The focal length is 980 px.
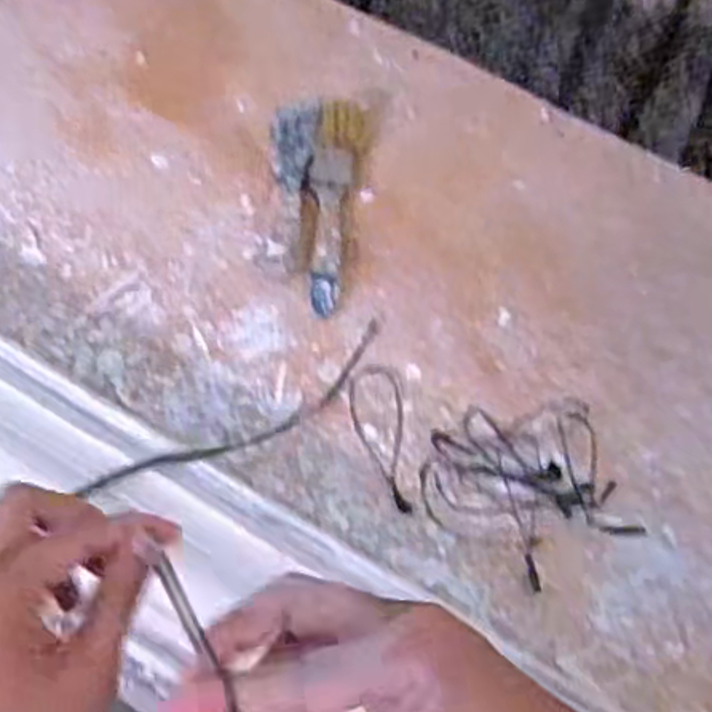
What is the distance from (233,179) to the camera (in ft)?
2.71

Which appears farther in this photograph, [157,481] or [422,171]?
[422,171]

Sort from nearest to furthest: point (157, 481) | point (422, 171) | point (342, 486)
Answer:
point (157, 481)
point (342, 486)
point (422, 171)

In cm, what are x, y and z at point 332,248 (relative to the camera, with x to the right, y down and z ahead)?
(-1.9, -8.6, 78.5)

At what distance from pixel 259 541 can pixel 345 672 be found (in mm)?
334

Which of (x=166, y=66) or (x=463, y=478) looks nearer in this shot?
(x=463, y=478)

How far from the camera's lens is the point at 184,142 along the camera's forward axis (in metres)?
0.84

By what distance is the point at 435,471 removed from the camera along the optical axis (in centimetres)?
73.5

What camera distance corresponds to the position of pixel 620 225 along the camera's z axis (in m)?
0.83

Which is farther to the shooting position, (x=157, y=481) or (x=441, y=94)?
(x=441, y=94)

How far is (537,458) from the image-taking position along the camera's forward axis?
2.435ft

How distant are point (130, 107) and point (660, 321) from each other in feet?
1.58

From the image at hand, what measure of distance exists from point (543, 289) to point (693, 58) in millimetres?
662

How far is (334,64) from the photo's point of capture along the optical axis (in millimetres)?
875

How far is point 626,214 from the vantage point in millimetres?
841

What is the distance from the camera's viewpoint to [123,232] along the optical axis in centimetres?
80.3

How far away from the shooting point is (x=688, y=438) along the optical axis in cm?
76.6

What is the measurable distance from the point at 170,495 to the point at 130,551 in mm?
279

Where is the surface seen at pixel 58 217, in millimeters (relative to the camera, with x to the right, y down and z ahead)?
(-249, -116, 804)

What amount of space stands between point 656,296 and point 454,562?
27.5 cm

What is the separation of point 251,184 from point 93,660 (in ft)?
1.74

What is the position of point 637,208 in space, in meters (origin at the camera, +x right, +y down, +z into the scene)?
(0.234, -0.123, 0.845)

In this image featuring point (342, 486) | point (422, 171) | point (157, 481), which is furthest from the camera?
point (422, 171)
